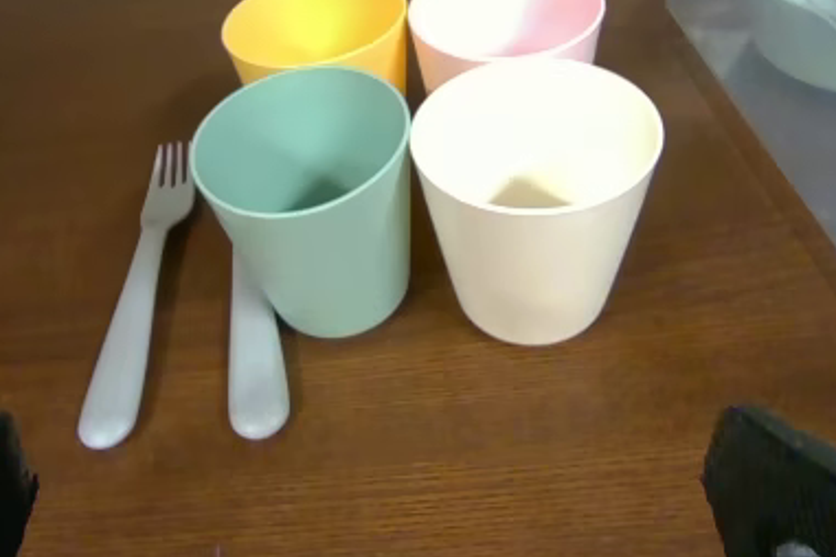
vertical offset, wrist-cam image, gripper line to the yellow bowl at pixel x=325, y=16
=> Up by 1 mm.
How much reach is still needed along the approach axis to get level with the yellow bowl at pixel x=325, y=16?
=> Approximately 262 mm.
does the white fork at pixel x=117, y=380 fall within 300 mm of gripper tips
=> Yes.
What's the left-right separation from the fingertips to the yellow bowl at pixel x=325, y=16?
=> Left by 23 mm.
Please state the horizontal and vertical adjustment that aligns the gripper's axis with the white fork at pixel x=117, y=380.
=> Left by 98 mm, down by 111 mm.
